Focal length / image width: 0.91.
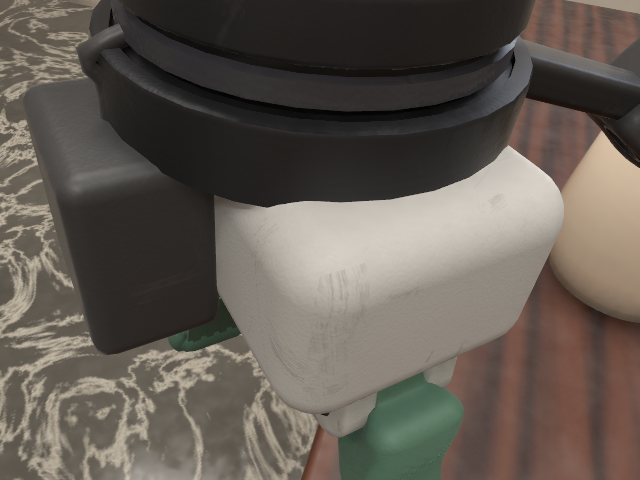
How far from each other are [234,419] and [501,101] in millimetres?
1359

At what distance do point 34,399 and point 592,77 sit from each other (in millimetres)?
1471

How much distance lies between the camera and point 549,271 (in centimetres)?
65.7

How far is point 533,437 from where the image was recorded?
0.495m

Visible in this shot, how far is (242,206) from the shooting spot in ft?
0.260

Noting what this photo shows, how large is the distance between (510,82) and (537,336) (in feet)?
1.791

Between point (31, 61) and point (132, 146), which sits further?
point (31, 61)

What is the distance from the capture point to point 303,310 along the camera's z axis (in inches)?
2.81

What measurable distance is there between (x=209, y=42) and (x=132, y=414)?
1.397 m

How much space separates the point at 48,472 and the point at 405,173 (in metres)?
1.370

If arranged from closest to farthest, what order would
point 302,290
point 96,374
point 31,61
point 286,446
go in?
point 302,290 < point 286,446 < point 96,374 < point 31,61

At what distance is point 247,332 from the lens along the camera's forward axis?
9.0cm

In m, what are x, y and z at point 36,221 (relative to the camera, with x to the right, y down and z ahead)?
(-0.869, -0.057, 1.789)

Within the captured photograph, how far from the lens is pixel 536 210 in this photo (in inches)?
3.24

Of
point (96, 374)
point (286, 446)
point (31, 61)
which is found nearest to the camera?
point (286, 446)

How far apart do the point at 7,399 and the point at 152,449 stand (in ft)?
1.194

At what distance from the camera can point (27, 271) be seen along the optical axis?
5.352 ft

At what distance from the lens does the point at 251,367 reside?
57.49 inches

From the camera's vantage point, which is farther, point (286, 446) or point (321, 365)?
point (286, 446)

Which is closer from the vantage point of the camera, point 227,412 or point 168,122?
point 168,122

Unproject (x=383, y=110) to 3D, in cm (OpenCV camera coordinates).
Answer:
(0.8, -1.6, 7.2)

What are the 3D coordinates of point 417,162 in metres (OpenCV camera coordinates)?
(0.012, -0.010, 0.074)

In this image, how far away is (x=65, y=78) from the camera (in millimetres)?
2475
